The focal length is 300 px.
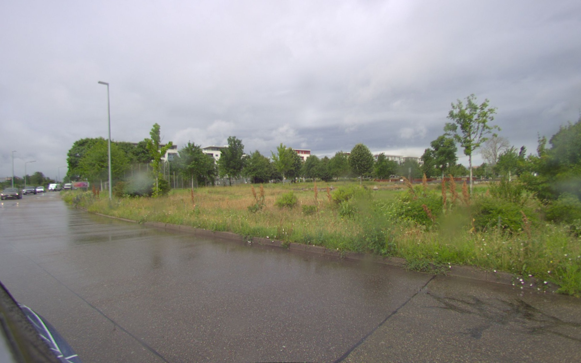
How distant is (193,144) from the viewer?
29998 mm

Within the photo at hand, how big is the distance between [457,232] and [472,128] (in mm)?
13041

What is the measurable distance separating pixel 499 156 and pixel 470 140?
160ft

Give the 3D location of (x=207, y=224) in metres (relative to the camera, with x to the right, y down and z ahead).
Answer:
(-2.57, 1.42, 9.93)

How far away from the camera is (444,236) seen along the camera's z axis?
20.9 feet

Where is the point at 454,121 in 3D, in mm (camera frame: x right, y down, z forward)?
(9426, -3220, 16941)

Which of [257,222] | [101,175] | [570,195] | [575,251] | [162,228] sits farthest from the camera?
[101,175]

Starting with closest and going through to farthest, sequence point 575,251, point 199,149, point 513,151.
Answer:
point 575,251, point 199,149, point 513,151

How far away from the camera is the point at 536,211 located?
6449 millimetres

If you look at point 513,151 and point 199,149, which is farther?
point 513,151

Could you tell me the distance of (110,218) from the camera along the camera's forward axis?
1524 centimetres

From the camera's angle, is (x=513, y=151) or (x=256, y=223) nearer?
(x=256, y=223)

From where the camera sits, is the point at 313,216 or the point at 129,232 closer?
the point at 313,216

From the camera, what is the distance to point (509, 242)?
18.3ft

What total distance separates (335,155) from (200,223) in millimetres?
60726

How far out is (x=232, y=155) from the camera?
175 feet

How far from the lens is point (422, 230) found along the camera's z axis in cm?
693

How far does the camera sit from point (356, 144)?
55377 mm

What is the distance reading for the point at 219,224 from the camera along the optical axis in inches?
375

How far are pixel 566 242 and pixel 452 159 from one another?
101ft

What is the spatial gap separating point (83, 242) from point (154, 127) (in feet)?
44.6

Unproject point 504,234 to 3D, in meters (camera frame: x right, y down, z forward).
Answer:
(4.22, 1.01, 5.84)

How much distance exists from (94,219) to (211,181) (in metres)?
55.8
